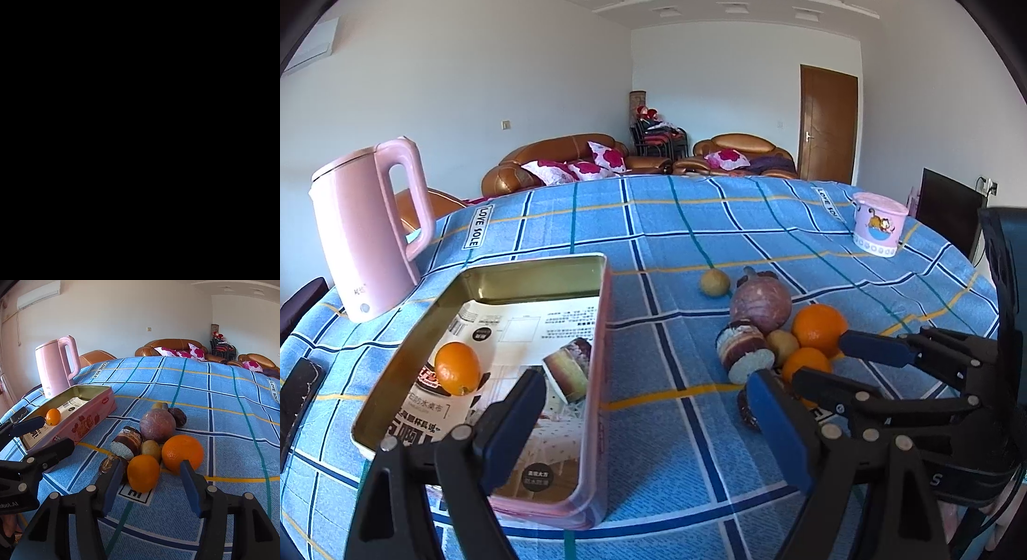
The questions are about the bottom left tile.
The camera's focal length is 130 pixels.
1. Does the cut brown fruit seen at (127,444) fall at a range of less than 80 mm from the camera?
no
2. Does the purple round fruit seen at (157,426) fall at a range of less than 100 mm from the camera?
no
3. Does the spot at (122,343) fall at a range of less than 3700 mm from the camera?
yes
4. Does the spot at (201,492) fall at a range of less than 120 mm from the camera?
yes
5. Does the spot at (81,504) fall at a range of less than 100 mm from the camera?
yes
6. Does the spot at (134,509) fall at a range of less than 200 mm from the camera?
yes
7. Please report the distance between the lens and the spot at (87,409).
209 mm
